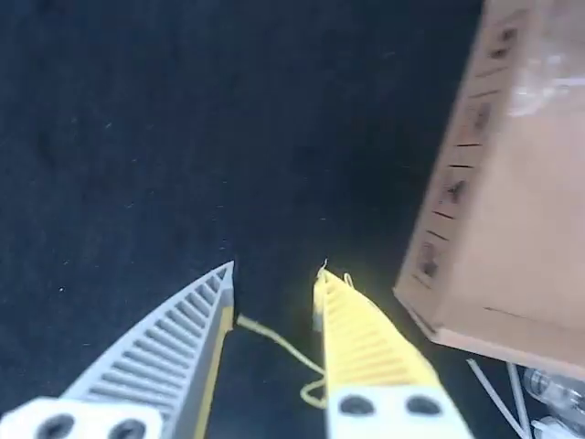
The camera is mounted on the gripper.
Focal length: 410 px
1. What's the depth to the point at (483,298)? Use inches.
8.4 inches
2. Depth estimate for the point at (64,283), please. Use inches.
8.0 inches
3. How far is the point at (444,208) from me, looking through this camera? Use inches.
7.1 inches
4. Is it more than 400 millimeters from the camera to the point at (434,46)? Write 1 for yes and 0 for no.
0
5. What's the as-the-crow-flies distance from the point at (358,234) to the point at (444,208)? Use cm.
4.2 centimeters
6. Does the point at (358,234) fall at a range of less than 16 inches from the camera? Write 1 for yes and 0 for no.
1
